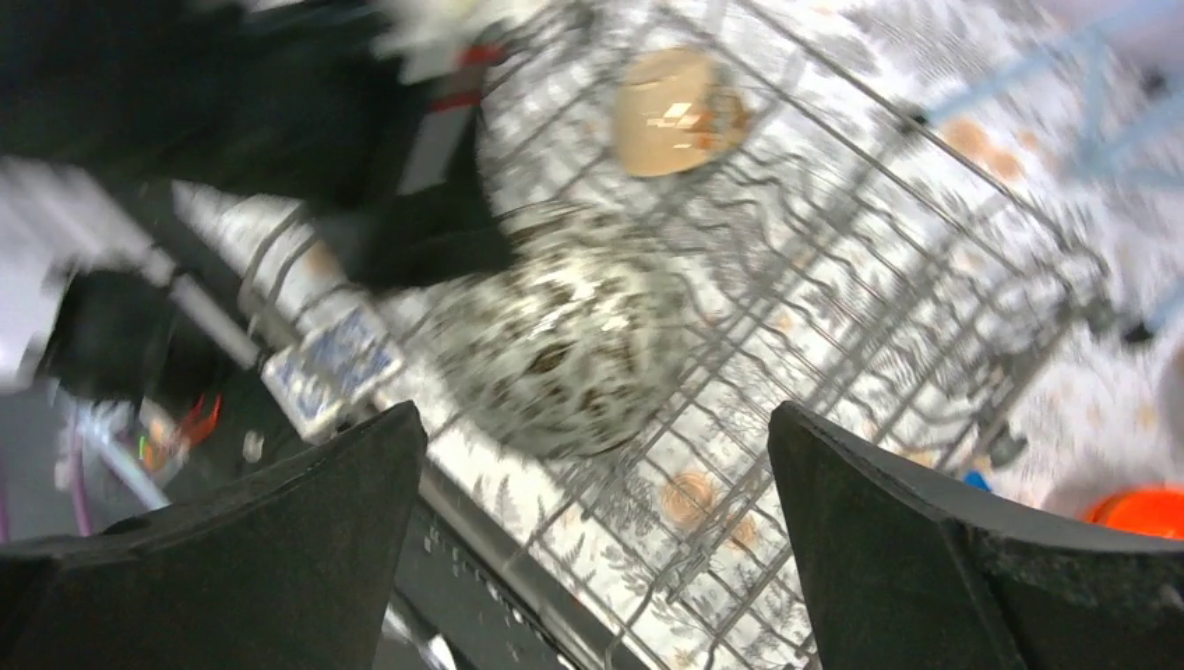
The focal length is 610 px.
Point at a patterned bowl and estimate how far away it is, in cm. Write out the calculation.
Pixel: (556, 334)
Edges: (485, 433), (647, 233)
Span in the image = √((647 - 485)² + (433 - 233)²) = 257 px
Physical span ≈ 12.9 cm
Distance from the camera = focal length · physical span / span in the image = 610 · 12.9 / 257 = 30.6 cm
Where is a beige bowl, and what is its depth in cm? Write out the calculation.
Pixel: (680, 115)
Edges: (613, 139), (725, 83)
Span in the image = √((725 - 613)² + (139 - 83)²) = 125 px
Physical span ≈ 9.3 cm
Distance from the camera = focal length · physical span / span in the image = 610 · 9.3 / 125 = 45.4 cm
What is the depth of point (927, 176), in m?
0.537
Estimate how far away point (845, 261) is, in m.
0.502
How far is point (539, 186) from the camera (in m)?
0.530
